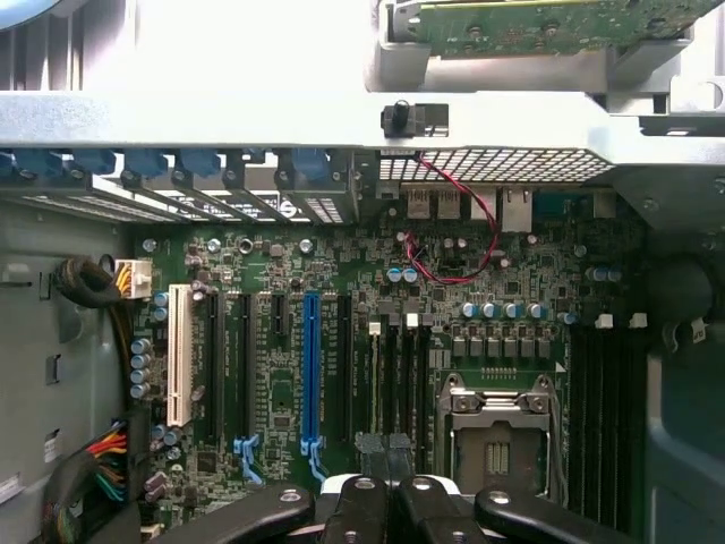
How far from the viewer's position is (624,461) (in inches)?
10.76

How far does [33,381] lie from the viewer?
211 mm

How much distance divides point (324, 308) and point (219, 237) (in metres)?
0.081

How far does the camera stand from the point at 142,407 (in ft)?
0.924

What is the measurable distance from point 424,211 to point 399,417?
12.7 cm

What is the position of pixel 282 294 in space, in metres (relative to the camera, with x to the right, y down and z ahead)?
(-0.049, 0.010, 0.278)

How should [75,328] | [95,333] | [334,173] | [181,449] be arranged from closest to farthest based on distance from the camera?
1. [334,173]
2. [75,328]
3. [95,333]
4. [181,449]

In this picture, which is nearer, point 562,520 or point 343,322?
point 562,520

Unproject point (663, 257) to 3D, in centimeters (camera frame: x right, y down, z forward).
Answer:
(17.4, -1.1, 25.5)

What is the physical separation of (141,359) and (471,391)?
205 millimetres

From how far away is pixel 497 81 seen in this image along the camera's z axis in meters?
0.295

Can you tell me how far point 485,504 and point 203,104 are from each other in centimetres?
12.7

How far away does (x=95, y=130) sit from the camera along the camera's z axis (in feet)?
0.430

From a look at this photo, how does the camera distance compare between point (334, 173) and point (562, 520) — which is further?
point (334, 173)

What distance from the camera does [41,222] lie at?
0.215 meters

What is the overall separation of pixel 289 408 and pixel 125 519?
0.106 meters

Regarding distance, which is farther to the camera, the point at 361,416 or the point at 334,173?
the point at 361,416

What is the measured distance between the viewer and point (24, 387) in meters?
0.206

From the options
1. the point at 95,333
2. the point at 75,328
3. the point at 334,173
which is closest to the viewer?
the point at 334,173

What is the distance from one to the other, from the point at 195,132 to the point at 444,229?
17.9 centimetres

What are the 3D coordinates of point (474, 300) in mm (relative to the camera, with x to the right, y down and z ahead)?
(70, 15, 278)

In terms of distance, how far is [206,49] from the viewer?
11.82 inches

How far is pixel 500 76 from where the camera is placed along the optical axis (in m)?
0.294
